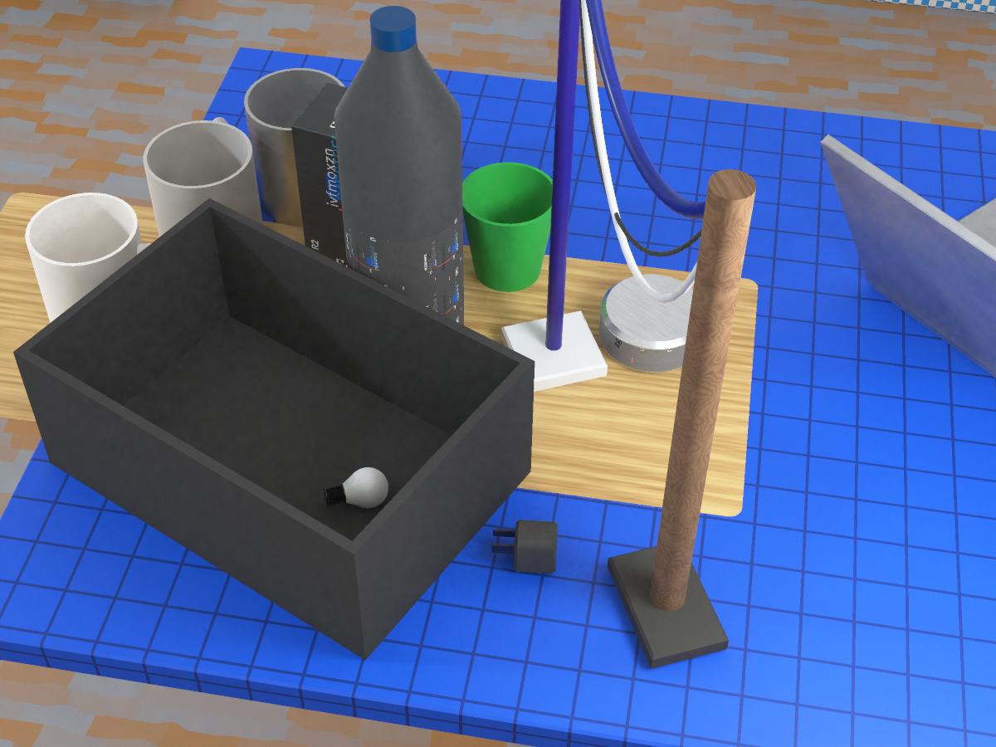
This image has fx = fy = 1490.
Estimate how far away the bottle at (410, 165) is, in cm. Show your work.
Actual size ≈ 8.5 cm
Edge pixels: (339, 167), (461, 164)
Size in pixels = √((461 - 339)² + (167 - 164)²) = 122 px
Depth = focal length · actual size / size in pixels = 1490 · 8.5 / 122 = 103.8 cm
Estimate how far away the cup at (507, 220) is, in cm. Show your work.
Actual size ≈ 10.7 cm
Edge pixels: (507, 162), (507, 291)
Size in pixels = 291 - 162 = 129 px
Depth = focal length · actual size / size in pixels = 1490 · 10.7 / 129 = 123.6 cm
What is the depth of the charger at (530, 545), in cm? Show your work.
Actual size ≈ 4.5 cm
Edge pixels: (492, 544), (556, 547)
Size in pixels = √((556 - 492)² + (547 - 544)²) = 64 px
Depth = focal length · actual size / size in pixels = 1490 · 4.5 / 64 = 104.8 cm
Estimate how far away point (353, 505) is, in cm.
109.0
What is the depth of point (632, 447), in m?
1.133
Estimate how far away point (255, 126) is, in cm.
124.1
